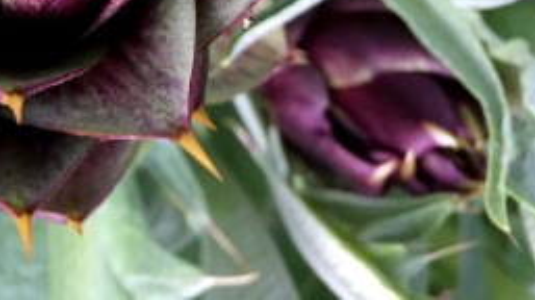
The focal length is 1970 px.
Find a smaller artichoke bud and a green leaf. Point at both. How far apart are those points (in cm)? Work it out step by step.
Smaller artichoke bud: pixel (375, 103), depth ≈ 35.8 cm
Green leaf: pixel (446, 46), depth ≈ 33.3 cm
Difference in the image plane ≈ 1.4 cm
Depth difference = 35.8 - 33.3 = 2.5 cm
Total distance = √(difference in the image plane² + depth difference²) = √(1.4² + 2.5²) = 2.9 cm
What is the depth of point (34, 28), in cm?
29.5
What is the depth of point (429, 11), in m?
0.339
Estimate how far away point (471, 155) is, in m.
0.355
